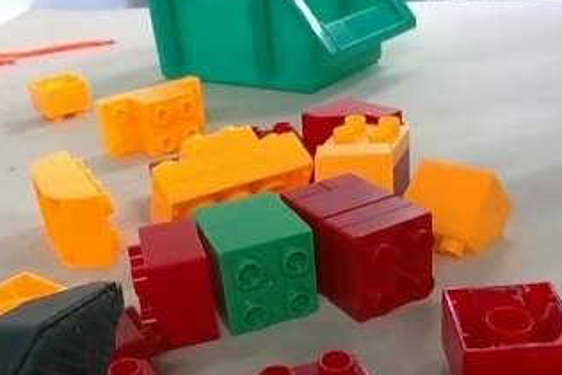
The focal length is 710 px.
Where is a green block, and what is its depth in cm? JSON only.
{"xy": [260, 246], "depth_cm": 20.5}
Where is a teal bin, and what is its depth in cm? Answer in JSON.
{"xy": [256, 20], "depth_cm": 44.9}
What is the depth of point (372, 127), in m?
0.313
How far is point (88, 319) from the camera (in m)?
0.088
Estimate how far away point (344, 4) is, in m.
0.526
